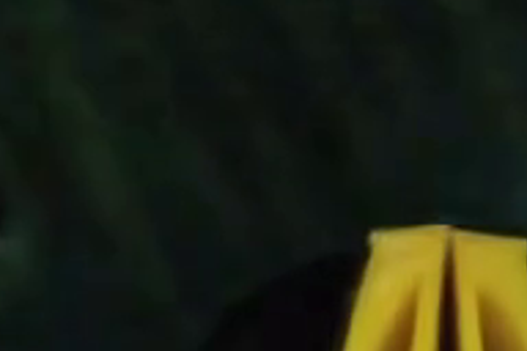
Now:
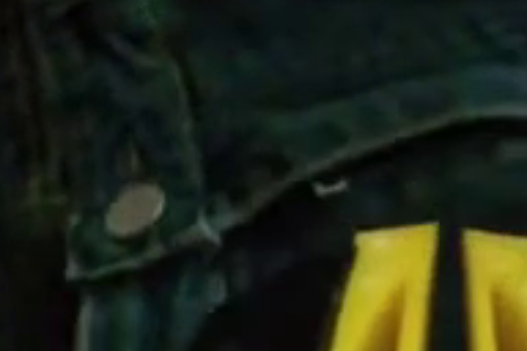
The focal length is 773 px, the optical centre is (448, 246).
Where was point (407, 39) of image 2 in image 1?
out of view
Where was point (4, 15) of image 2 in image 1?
out of view
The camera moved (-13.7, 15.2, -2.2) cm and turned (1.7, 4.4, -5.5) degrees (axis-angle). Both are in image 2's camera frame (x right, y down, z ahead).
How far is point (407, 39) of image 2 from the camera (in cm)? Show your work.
Match in image 1: out of view, so can't triangulate
Depth ≈ 29.1 cm
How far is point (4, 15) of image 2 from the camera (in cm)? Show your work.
Match in image 1: out of view, so can't triangulate
Depth ≈ 30.4 cm
